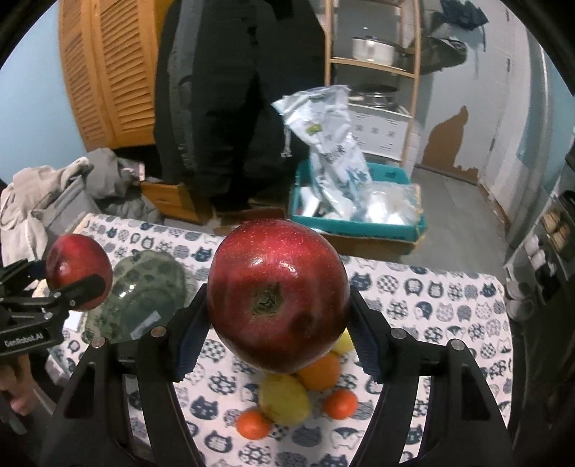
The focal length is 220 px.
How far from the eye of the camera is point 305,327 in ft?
0.251

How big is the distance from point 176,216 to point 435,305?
1040mm

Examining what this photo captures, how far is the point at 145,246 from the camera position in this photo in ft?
1.434

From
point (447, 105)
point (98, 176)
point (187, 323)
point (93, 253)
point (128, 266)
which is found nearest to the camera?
point (187, 323)

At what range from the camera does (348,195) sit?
21.56 inches

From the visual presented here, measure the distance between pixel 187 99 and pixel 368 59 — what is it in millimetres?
560

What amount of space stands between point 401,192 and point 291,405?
49.0cm

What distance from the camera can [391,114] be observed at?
0.541 m

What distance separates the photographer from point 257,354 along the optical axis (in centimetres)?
8.0

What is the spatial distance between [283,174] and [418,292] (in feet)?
1.565

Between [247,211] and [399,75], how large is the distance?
2.866 feet

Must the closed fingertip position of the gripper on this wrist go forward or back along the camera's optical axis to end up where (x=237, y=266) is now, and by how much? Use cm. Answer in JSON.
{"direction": "back", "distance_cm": 4.2}

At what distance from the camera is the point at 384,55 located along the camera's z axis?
0.474 metres

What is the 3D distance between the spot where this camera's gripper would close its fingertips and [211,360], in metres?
0.225

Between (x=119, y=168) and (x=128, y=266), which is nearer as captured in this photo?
(x=128, y=266)

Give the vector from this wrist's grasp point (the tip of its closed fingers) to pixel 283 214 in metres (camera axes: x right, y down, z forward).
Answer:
(0.017, -0.102, 0.683)

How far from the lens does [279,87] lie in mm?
477

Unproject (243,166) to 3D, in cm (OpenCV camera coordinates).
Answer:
(-10.9, -20.7, 67.1)

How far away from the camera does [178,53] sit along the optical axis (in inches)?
15.76

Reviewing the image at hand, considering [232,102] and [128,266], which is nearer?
[128,266]

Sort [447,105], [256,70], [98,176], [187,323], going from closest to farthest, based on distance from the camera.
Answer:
[187,323], [256,70], [98,176], [447,105]

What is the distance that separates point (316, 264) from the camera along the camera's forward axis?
8.4 cm

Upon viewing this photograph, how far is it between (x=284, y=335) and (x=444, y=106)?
165.5cm

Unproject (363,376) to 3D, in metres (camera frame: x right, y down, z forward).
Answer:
(0.126, 0.213, 0.261)

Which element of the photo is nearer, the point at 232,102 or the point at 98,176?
the point at 232,102

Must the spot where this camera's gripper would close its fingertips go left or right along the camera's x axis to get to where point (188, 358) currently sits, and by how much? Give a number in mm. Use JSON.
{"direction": "left", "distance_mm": 36}

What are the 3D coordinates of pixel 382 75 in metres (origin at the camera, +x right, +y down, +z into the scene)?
(0.434, -0.652, 0.679)
